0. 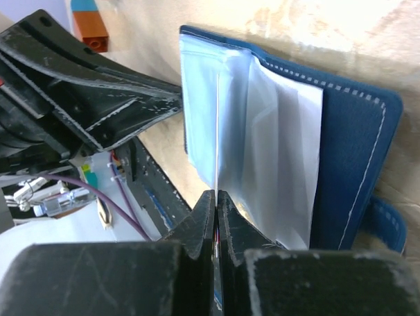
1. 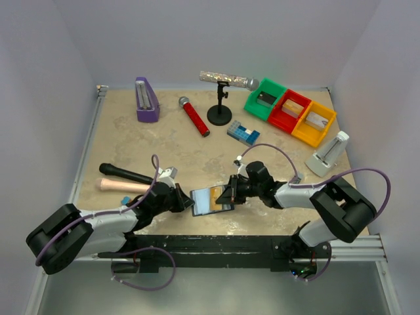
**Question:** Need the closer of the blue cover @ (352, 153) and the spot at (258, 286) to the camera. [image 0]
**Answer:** the spot at (258, 286)

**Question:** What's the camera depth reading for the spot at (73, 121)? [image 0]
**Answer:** 8.1 inches

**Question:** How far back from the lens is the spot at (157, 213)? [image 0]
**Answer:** 14.5 inches

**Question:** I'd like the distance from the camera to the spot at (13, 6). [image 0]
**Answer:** 20.0 inches

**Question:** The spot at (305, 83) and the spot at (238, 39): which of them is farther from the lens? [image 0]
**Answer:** the spot at (238, 39)

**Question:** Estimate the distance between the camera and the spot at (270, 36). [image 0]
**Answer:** 5.2 inches

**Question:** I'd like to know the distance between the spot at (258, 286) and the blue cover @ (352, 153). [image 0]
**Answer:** 3.5 inches

